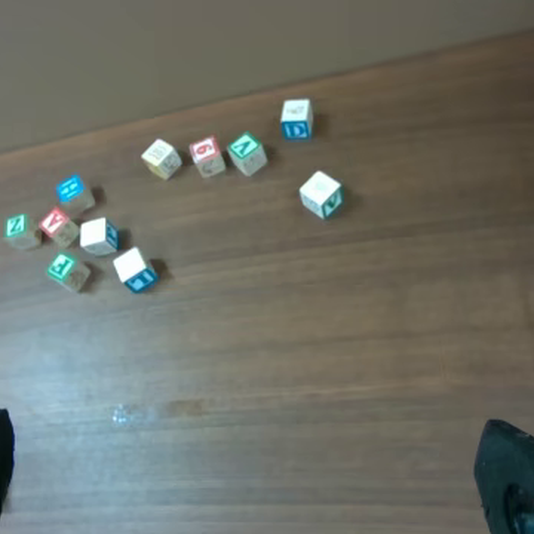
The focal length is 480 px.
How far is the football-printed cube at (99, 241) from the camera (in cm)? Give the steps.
Physical size ≈ 4.1 cm
Edges: (99, 218), (99, 255)
Apparent size = 255 - 218 = 37 px
Distance from the camera = focal length * physical size / apparent size = 480 * 4.1 / 37 = 53.2 cm
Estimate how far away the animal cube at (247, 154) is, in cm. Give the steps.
Physical size ≈ 4.0 cm
Edges: (234, 140), (260, 167)
Apparent size = sqrt((260 - 234)^2 + (167 - 140)^2) = 37 px
Distance from the camera = focal length * physical size / apparent size = 480 * 4.0 / 37 = 51.9 cm
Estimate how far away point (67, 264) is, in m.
0.51
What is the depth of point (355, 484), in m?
0.38
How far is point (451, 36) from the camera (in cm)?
53.1
